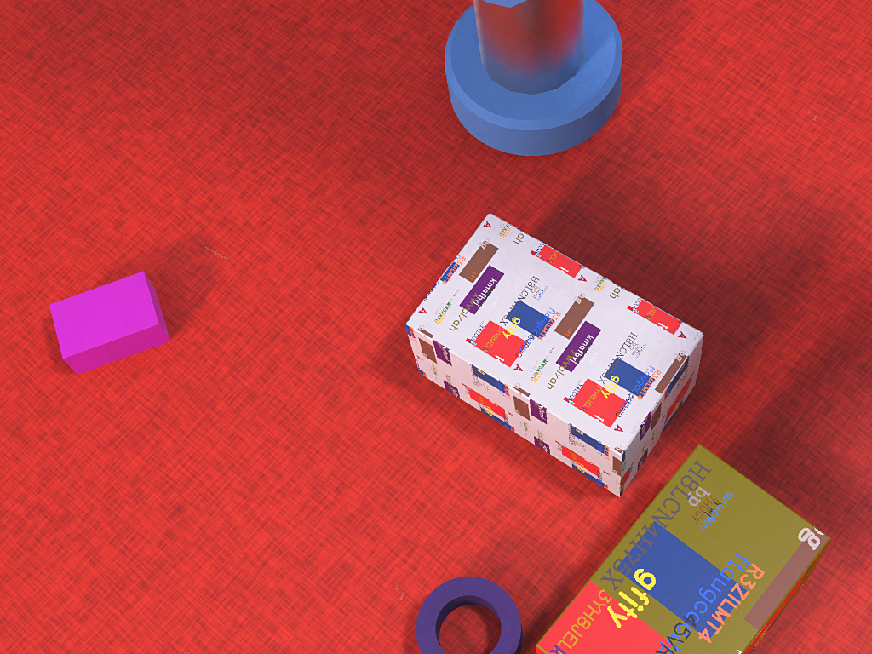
the spot at pixel (x=535, y=176) camera range	80 cm
depth to the block at (x=109, y=323)	77 cm
viewer distance to the box at (x=555, y=352)	69 cm
the spot at pixel (x=690, y=517) z-depth	65 cm
the spot at pixel (x=210, y=58) distance from viewpoint	86 cm
